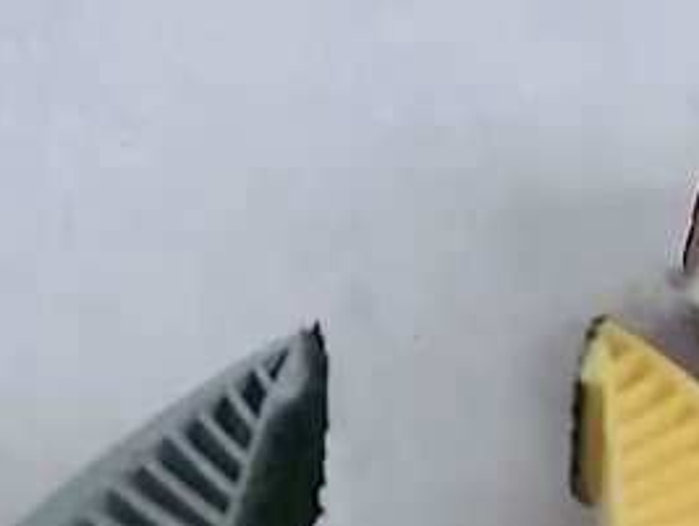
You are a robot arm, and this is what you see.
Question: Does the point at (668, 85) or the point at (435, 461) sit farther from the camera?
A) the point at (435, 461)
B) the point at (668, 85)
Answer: B)

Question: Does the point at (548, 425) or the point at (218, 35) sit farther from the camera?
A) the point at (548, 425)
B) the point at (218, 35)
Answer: B)

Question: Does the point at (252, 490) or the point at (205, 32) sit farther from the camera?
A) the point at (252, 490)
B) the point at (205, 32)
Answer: B)

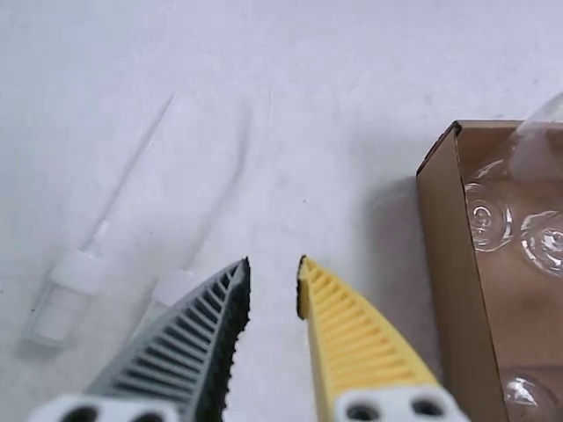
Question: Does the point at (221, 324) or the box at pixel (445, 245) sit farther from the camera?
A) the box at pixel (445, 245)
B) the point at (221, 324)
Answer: A)

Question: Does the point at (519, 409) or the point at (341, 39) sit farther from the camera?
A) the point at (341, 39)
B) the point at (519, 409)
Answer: A)

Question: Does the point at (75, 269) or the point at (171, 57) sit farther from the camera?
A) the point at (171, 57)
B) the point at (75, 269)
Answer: A)

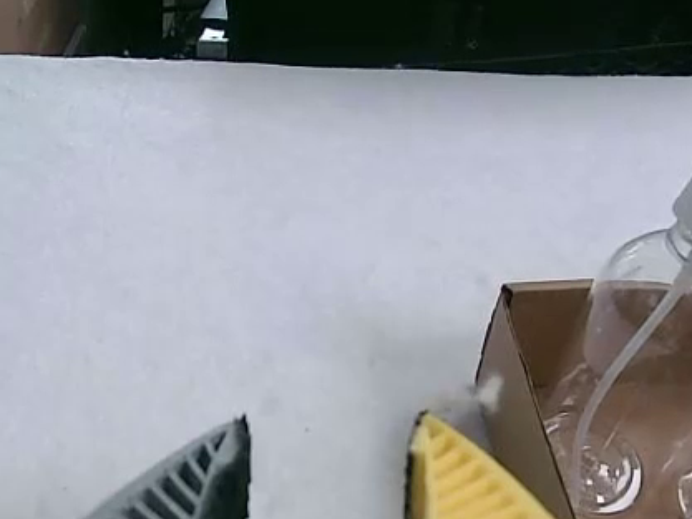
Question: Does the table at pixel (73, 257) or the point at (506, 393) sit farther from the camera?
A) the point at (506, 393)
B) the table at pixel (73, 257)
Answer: B)

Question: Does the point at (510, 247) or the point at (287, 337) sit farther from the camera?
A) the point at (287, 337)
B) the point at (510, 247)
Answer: B)

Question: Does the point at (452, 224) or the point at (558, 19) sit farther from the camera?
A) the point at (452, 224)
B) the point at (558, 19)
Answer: B)

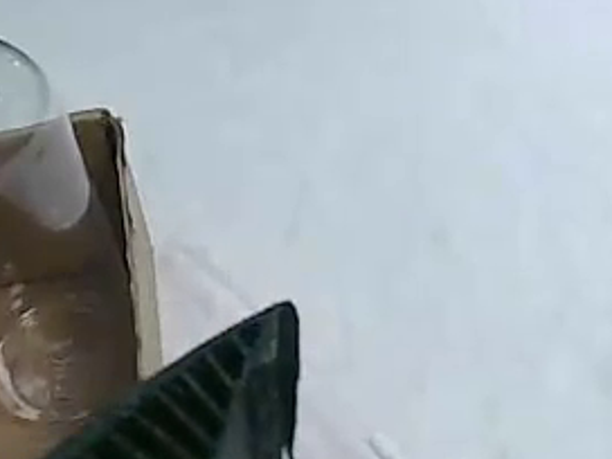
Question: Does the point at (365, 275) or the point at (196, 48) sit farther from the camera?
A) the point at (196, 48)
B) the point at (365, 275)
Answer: A)

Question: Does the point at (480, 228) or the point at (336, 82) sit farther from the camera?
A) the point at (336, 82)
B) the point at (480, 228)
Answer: A)

